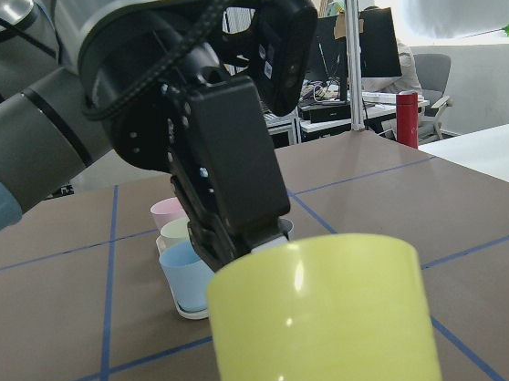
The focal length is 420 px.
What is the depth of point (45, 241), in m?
0.912
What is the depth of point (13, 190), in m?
0.295
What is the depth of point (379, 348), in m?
0.133
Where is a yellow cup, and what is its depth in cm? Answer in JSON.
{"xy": [322, 332], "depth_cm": 13.2}
